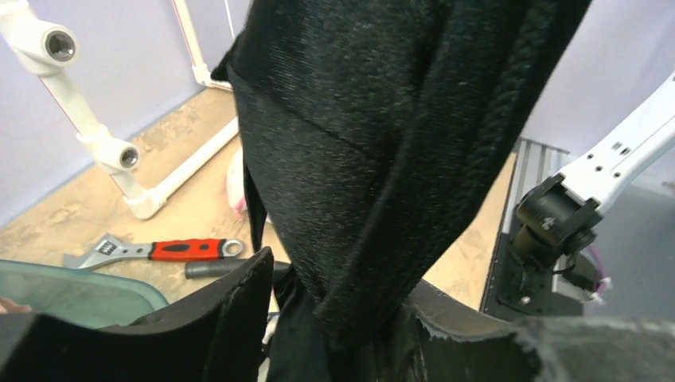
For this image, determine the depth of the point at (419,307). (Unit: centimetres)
Looks like 8.4 centimetres.
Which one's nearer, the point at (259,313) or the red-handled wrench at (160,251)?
The point at (259,313).
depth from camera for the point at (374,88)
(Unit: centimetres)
The depth is 6.5 centimetres.
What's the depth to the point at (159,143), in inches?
About 26.6 inches.
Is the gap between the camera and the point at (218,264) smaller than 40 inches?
yep
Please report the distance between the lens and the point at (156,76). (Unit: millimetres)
About 719 millimetres from the camera.
